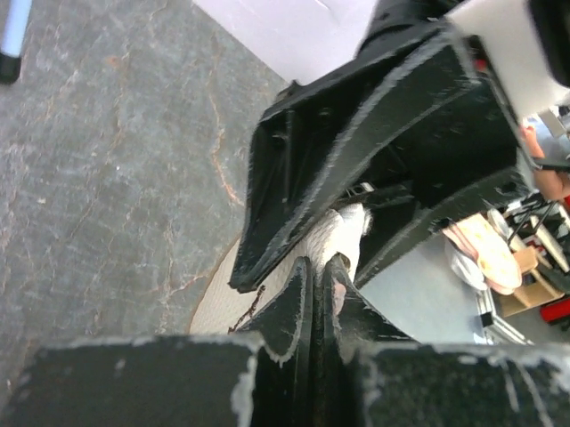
**Question:** How far is the surface at (355, 283) from where the picture was taken? (in cm) Answer in a sentence.
**Answer:** As far as I can tell, the surface at (355, 283) is 16.8 cm from the camera.

**Question:** What depth does the camera see the surface at (538, 53) at? (in cm) Answer in a sentence.
**Answer:** The z-distance from the camera to the surface at (538, 53) is 13.8 cm.

**Question:** In this picture, how far from the camera is the surface at (496, 248)? (in cm) Answer in a sentence.
**Answer:** Along the camera's viewing axis, the surface at (496, 248) is 82.2 cm out.

